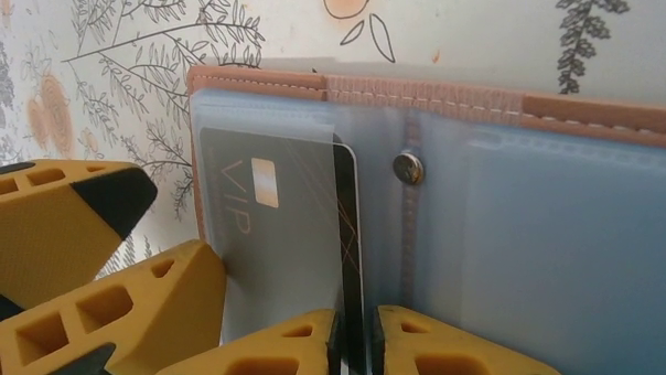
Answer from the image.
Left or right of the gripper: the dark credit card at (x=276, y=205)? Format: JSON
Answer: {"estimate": "left"}
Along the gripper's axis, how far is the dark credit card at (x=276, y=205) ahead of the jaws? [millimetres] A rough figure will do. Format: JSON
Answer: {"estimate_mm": 19}
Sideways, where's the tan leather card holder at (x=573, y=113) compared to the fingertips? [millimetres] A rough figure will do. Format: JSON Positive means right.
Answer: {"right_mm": 33}
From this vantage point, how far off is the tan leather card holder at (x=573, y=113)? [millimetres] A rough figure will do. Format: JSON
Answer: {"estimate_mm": 65}
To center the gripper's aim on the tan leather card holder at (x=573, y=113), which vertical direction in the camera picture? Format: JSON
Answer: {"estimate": "up"}
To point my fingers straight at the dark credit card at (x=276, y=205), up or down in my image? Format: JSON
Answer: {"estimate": "up"}
